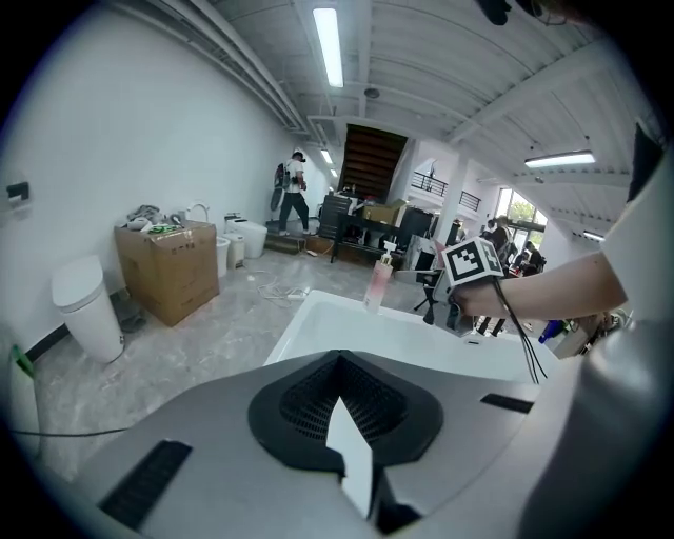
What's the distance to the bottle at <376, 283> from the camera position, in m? 0.556 m
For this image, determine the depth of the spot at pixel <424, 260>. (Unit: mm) 2567 mm
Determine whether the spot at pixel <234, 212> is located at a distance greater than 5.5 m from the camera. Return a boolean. False
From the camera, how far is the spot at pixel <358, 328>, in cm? 54.3 cm
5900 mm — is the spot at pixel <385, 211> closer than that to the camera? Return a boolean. True
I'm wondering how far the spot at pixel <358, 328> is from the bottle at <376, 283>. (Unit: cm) 17.3 cm
